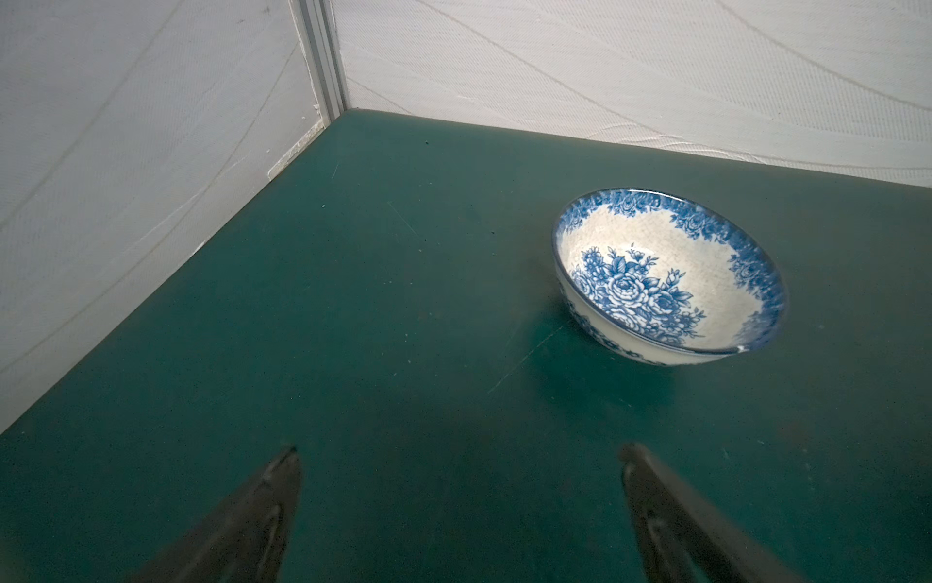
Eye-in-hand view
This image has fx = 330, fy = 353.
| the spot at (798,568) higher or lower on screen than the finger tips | Lower. |
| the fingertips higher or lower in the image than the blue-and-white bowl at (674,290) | Lower. |
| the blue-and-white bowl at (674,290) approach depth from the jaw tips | 5 inches. |
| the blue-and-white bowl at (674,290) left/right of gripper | Right. |
